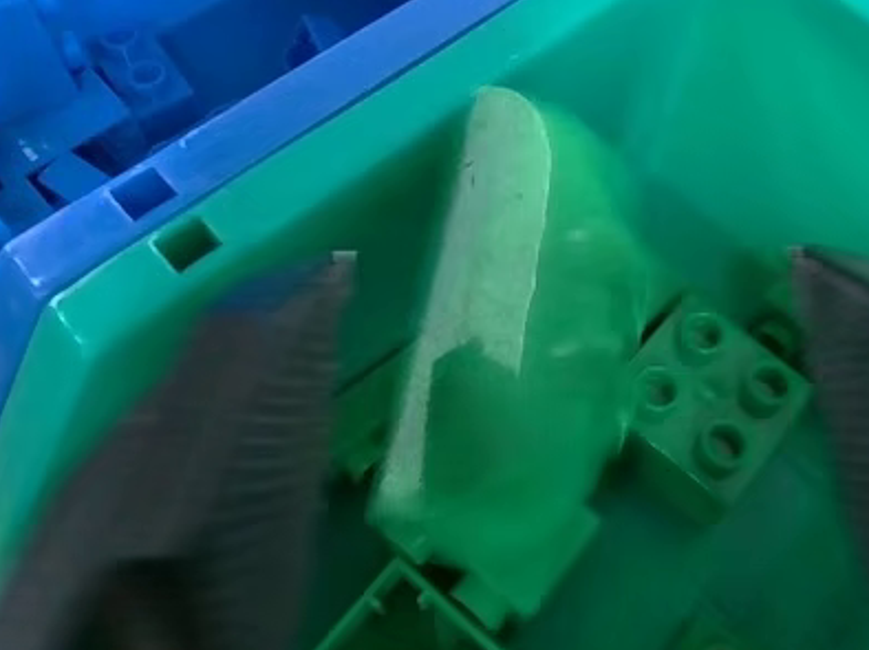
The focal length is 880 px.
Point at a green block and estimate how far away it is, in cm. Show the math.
Position in the image: (720, 404)
Endpoints: (646, 479), (755, 340)
Apparent size = sqrt((755 - 646)**2 + (479 - 340)**2) = 177 px
Physical size ~ 3.4 cm
Depth = focal length * physical size / apparent size = 880 * 3.4 / 177 = 16.9 cm
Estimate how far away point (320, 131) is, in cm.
12.4
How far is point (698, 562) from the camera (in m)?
0.167
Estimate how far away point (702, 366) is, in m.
0.169
